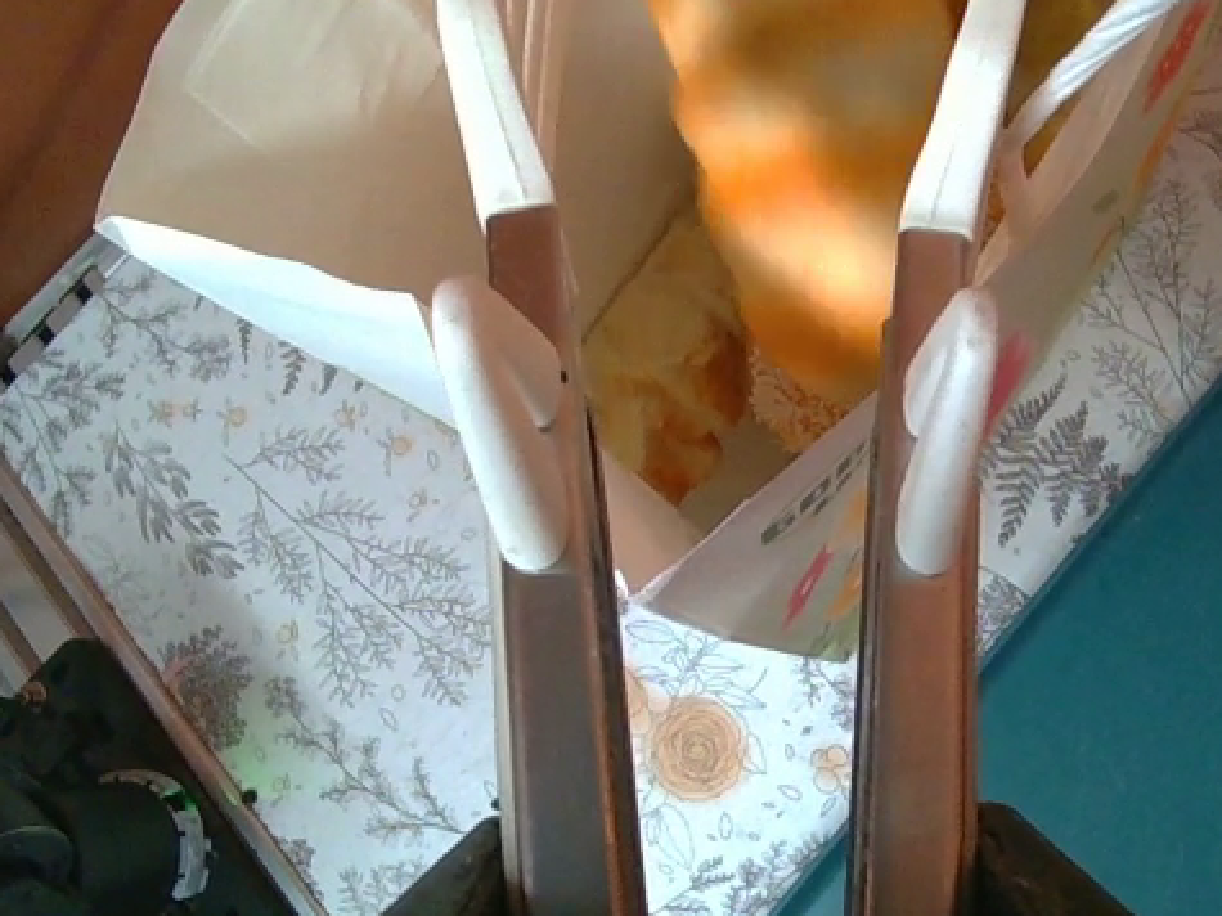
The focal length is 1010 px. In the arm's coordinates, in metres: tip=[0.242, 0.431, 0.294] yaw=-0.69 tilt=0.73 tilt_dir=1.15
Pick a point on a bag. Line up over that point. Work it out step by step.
Bag: at (284, 127)
Going straight down, the gripper lands at: (745, 856)
Gap right in the image ≈ -0.088 m
Gap up in the image ≈ 0.117 m
Image right, in the arm's axes = (cos(yaw), sin(yaw)) = (cos(-0.69), sin(-0.69)) = (0.771, -0.637)
Image up, in the arm's axes = (-sin(yaw), cos(yaw)) = (0.637, 0.771)
Move = gap right * image right + gap up * image up = -0.088 * (0.771, -0.637) + 0.117 * (0.637, 0.771) = (0.007, 0.146) m
Goal = tip + move = (0.242, 0.431) + (0.007, 0.146) = (0.249, 0.577) m
Length of the move = sqrt(0.007^2 + 0.146^2) = 0.146 m
Lined up to begin with (within 0.02 m)? 0.146 >= 0.02, so no
